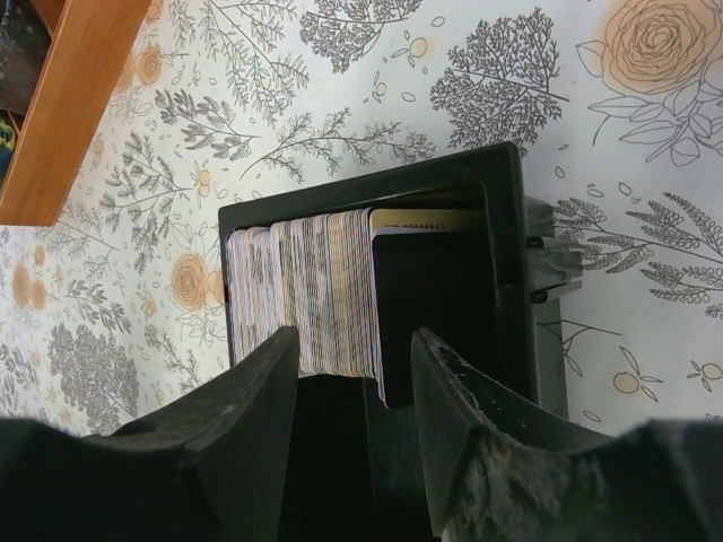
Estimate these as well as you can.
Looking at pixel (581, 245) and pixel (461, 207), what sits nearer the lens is pixel (461, 207).
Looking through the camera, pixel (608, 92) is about 184 millimeters away.
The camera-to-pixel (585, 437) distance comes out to 69 millimeters.
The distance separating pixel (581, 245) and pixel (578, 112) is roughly 52 millimeters.
